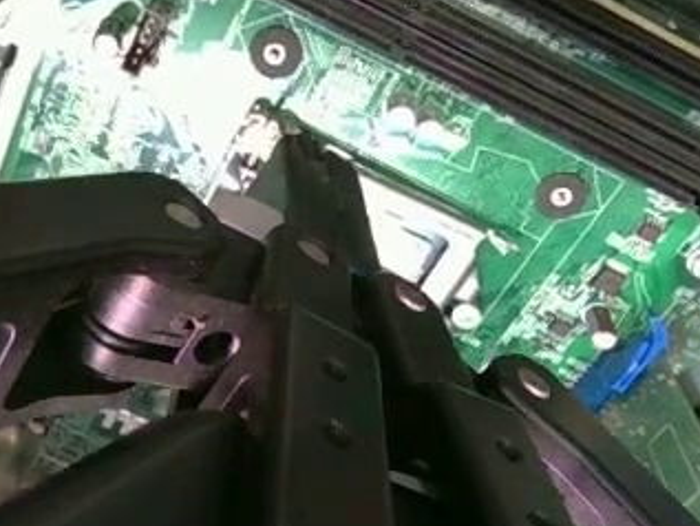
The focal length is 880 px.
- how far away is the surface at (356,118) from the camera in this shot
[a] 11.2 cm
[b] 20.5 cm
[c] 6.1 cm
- b
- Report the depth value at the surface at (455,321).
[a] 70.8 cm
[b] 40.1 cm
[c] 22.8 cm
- c
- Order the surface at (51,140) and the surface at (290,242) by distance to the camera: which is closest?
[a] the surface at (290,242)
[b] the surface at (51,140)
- a
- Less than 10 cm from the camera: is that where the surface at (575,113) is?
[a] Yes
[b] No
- b
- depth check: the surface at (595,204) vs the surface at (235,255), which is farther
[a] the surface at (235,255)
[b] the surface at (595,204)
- b
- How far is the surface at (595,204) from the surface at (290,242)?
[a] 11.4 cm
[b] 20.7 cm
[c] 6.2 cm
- a
